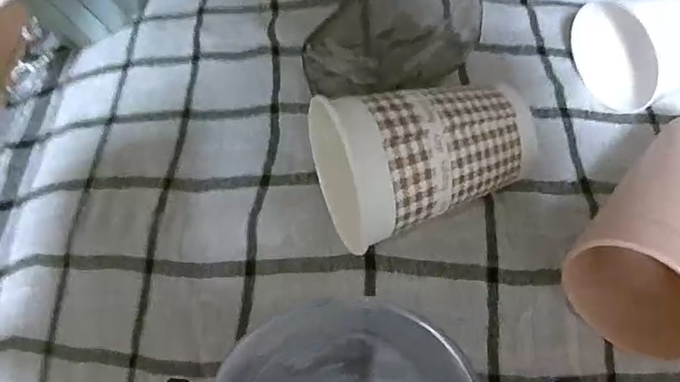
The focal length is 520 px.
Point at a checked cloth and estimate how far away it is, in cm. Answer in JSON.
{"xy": [146, 212], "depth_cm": 27.9}
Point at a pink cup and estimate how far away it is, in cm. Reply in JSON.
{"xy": [651, 243], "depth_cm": 16.9}
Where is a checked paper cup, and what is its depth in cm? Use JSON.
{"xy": [398, 159], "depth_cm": 20.3}
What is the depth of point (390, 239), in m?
0.257
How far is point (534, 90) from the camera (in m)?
0.290
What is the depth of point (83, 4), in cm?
32.4
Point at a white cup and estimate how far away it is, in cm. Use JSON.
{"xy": [641, 46], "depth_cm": 23.4}
